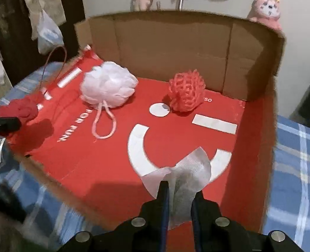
Query: Which one is more in the foreground, the white fabric sachet at pixel (189, 176) or the spot at (260, 124)?
Result: the white fabric sachet at pixel (189, 176)
Query: Can you measure the white fabric sachet at pixel (189, 176) to the spot at (152, 210)?
Result: Roughly 3.7cm in a straight line.
Query: The spot at (152, 210) and the spot at (101, 222): how much farther off is the second one?
Result: Around 5.3cm, I think.
